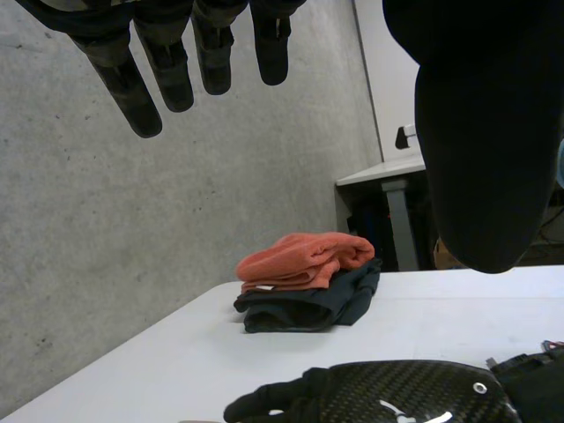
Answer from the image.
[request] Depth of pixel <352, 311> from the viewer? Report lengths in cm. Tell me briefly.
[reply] 55.0 centimeters or so.
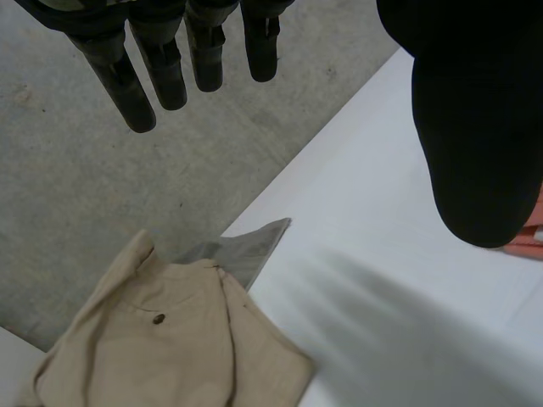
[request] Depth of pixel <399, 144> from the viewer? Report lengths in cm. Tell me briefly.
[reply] 41.3 centimeters or so.
